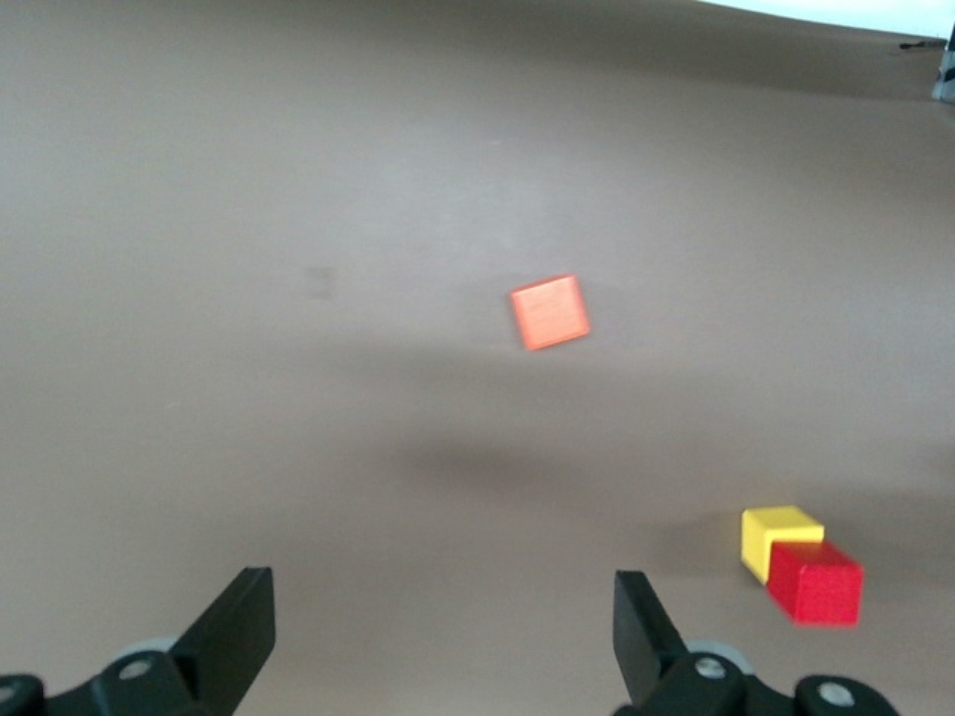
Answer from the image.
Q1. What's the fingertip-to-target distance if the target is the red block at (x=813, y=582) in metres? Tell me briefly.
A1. roughly 0.401 m

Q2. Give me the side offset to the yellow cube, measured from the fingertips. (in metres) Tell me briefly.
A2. 0.258 m right, approximately.

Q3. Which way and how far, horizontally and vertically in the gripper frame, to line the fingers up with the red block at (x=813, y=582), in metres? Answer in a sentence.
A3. Move 0.267 m right and 0.131 m down.

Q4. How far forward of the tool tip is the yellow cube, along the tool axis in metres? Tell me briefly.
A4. Roughly 0.328 m ahead of the tips.

